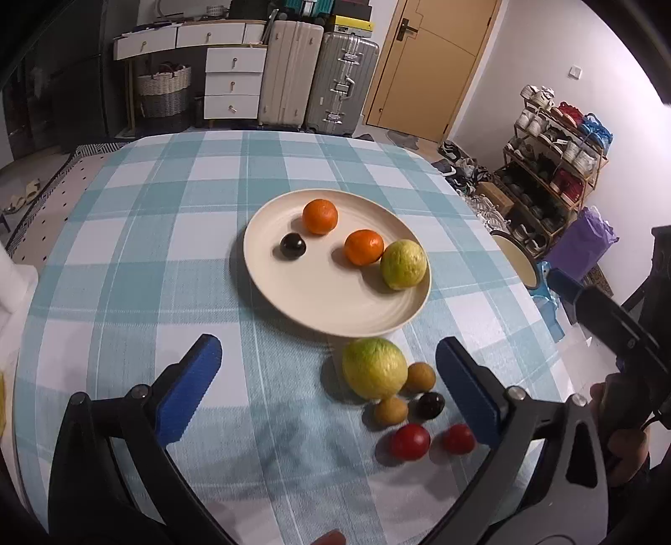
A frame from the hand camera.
What depth would a depth sensor at the camera report for the cream plate (millimeters)? Number only.
=> 282
What width must the gripper clear to close on the dark plum (millimeters)? Number only.
=> 29
Judging from the image, how far is the round stool located at (518,260) from the cream plate located at (318,293) (millimeters)? Number only.
=> 976
Looking at this photo, what's the depth of the yellow-green guava (millimeters)? Number only.
=> 275
What's the distance from my viewpoint to the round stool (millimeters)? Number only.
=> 854
